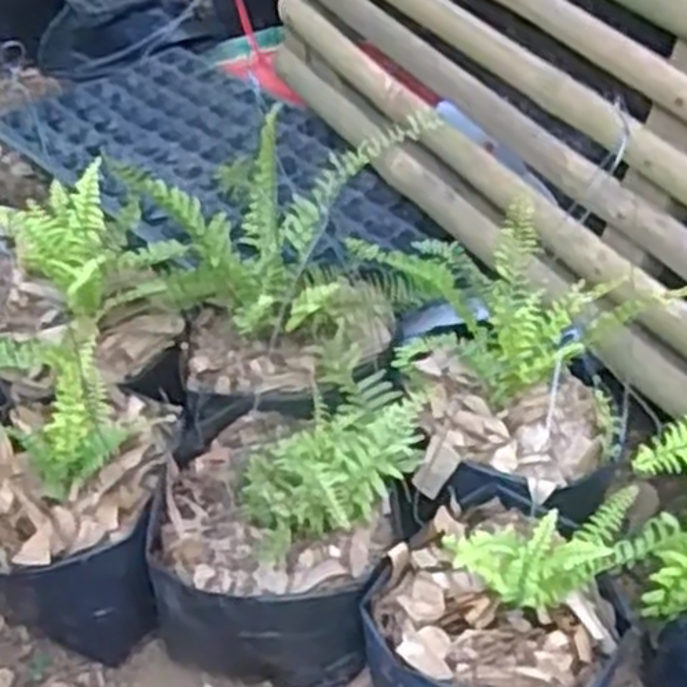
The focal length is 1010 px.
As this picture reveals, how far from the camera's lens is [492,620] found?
60.3cm

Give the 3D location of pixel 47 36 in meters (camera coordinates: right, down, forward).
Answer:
(-0.386, -0.400, 1.317)

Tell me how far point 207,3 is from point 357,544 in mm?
916

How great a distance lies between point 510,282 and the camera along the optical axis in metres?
0.732

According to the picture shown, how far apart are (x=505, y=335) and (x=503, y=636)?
214 mm

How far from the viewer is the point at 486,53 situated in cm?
86.0

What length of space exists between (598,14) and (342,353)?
0.312 metres

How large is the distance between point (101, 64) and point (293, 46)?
350 mm

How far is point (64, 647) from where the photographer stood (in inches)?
27.68

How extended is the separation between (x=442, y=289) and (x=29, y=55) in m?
0.797

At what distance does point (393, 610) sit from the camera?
1.981 feet

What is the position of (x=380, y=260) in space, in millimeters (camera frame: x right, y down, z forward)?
(29, -65, 797)

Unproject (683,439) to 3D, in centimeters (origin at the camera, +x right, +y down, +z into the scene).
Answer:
(18.5, 5.2, 55.0)

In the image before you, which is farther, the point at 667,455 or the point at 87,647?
the point at 87,647

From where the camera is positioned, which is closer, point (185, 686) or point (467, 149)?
point (185, 686)

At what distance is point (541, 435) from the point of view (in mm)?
708

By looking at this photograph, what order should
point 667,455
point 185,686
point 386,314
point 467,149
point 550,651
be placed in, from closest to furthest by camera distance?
point 667,455 < point 550,651 < point 185,686 < point 386,314 < point 467,149

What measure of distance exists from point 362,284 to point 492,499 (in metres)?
0.211

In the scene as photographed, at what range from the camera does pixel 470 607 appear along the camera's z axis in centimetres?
60.7

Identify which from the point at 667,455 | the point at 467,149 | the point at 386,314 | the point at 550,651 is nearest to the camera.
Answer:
the point at 667,455

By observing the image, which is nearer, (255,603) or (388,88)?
(255,603)

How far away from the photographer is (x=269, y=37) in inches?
52.08

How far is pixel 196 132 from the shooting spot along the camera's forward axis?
115.8 centimetres
